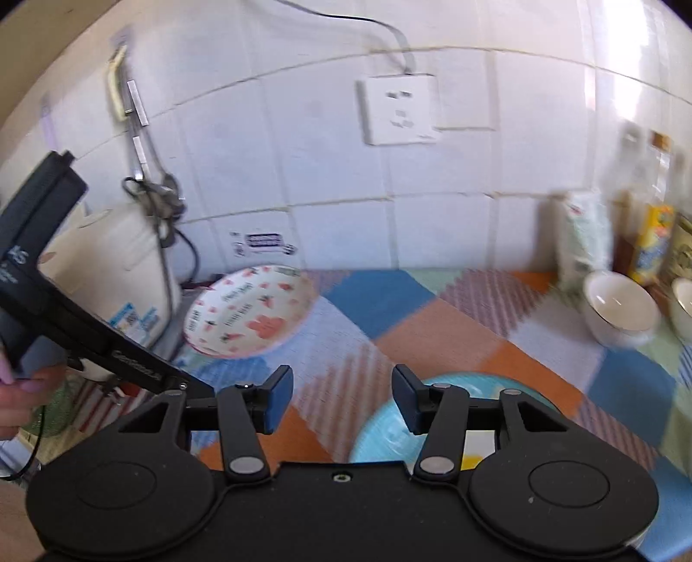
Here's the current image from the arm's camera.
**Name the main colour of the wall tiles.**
The wall tiles are white.

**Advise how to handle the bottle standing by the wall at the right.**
Grip it firmly and keep it upright.

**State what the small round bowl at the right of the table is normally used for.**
It is normally used for holding or serving food.

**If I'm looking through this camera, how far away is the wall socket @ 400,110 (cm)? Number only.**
35.4

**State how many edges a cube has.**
Twelve edges

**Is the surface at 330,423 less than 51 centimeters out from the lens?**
Yes.

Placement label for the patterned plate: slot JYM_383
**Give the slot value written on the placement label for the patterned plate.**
JYM_383

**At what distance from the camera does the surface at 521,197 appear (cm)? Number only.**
39.2

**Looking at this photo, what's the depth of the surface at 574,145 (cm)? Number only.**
32.0

